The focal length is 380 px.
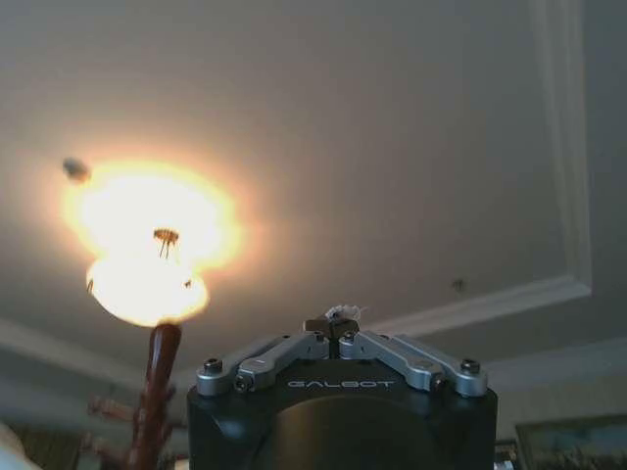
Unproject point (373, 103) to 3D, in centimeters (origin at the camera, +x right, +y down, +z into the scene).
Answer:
(25.2, -52.9, 150.3)

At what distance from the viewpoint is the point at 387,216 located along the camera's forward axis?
202.1 cm

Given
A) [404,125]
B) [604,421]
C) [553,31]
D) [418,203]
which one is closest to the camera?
[553,31]

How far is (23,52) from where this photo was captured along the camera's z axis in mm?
1348

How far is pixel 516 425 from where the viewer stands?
9.993ft

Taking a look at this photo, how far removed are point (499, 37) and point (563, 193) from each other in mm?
941

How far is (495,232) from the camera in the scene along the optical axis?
2.134 meters

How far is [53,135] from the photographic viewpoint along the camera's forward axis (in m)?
1.618

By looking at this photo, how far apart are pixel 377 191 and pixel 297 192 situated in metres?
0.392

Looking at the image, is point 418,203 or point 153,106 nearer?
point 153,106

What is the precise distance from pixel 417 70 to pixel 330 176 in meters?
0.596

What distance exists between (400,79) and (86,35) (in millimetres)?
1115

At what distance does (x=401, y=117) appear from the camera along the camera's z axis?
5.107 ft

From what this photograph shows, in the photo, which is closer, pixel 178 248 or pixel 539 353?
pixel 178 248

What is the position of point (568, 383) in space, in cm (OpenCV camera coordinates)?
(205.7, 115.8, 301.6)

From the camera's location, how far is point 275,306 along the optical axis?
9.150 ft

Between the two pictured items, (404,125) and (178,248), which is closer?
(404,125)

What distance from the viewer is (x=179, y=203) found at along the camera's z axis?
193.3cm

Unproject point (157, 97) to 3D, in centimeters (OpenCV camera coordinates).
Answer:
(-59.1, -54.6, 148.1)

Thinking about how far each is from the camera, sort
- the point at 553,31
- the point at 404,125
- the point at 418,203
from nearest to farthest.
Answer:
the point at 553,31
the point at 404,125
the point at 418,203

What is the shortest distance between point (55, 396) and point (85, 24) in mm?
4076

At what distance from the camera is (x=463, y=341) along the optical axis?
2.968m

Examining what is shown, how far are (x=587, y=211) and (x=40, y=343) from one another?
395.7 cm
